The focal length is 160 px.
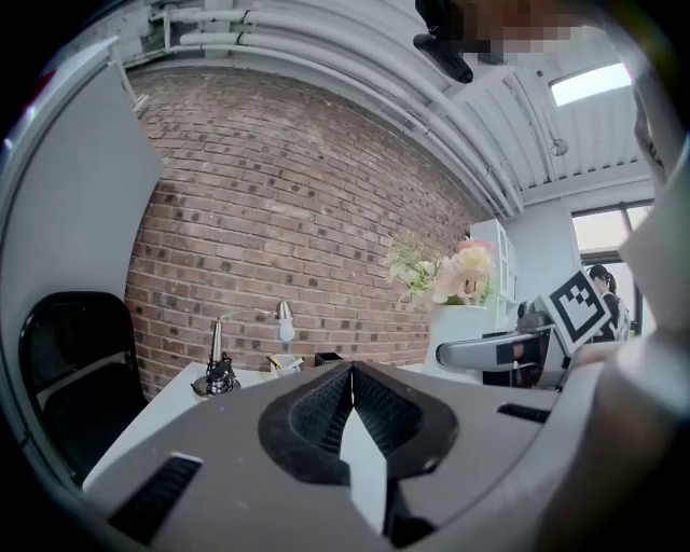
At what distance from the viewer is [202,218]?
513 millimetres

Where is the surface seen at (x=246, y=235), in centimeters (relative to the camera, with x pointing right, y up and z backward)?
(-41.2, 17.2, -59.3)

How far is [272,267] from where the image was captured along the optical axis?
24.95 inches

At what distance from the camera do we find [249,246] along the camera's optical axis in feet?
1.963

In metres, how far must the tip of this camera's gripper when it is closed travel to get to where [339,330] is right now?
0.666

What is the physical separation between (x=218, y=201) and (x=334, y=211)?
53.0 centimetres

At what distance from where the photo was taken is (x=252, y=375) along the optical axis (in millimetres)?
526

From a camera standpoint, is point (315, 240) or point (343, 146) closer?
point (315, 240)

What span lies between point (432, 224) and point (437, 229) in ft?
0.189

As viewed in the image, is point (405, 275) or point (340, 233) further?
point (340, 233)

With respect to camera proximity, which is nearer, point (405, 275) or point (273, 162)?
point (405, 275)

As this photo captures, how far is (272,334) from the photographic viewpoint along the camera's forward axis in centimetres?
61.8

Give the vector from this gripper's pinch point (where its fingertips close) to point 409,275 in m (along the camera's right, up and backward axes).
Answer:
(0.072, 0.056, -0.094)

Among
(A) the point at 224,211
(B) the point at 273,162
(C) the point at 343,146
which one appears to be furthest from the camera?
(C) the point at 343,146

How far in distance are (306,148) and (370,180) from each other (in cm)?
39.9

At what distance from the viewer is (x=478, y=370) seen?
11.9 cm

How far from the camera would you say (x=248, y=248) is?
59.6 centimetres

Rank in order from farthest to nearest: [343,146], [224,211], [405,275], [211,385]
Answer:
[343,146]
[224,211]
[211,385]
[405,275]

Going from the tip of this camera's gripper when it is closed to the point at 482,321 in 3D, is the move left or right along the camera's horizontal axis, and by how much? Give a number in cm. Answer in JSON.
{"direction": "right", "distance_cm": 14.6}

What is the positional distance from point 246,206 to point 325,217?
35.5 centimetres

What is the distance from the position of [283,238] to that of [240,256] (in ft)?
0.614

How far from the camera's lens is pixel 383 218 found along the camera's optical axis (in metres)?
0.892

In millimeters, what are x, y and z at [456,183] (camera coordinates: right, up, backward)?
(1126, 969, -1358)

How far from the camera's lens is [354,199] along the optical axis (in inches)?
32.15

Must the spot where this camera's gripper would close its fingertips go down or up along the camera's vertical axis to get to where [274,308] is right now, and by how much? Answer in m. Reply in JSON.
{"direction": "down", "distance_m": 0.075}

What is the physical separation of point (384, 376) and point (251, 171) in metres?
0.873

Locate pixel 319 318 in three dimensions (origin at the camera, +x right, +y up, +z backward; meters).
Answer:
(-0.123, -0.184, -0.709)
